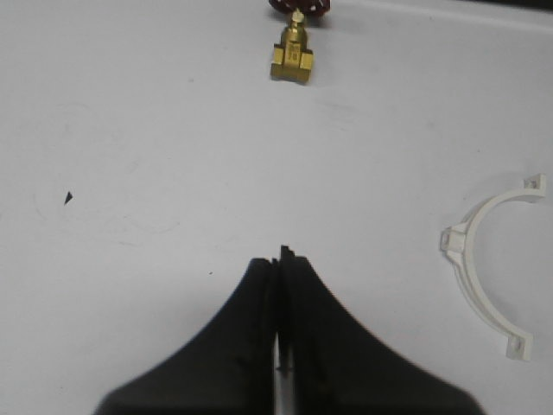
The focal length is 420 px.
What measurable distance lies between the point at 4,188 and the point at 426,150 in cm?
34.3

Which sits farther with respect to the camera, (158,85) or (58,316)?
(158,85)

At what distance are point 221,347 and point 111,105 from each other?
1.051 feet

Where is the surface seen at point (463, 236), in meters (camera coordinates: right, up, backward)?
(0.147, -0.038, -0.337)

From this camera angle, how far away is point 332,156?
36.1cm

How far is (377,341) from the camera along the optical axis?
78 millimetres

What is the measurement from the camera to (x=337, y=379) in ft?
0.209

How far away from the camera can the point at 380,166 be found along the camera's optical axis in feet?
1.192

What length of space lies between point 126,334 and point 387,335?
0.638 feet

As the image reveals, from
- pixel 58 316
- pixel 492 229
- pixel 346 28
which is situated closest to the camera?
pixel 58 316

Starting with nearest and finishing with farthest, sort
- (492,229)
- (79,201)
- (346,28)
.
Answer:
1. (79,201)
2. (492,229)
3. (346,28)

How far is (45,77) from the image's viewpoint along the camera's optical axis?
352mm

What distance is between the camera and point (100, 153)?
1.118 ft

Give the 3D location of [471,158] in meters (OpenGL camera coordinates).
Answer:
(0.170, 0.026, -0.374)

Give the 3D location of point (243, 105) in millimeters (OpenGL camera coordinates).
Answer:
(-29, 72, -365)

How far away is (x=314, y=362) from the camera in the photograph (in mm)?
70

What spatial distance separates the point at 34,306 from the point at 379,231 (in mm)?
267

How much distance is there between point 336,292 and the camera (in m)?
0.332

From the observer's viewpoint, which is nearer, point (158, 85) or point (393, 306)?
point (393, 306)

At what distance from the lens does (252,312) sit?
9.0cm

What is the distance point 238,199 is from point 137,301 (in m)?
0.107

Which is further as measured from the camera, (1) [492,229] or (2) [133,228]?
(1) [492,229]

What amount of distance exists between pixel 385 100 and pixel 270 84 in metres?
0.104
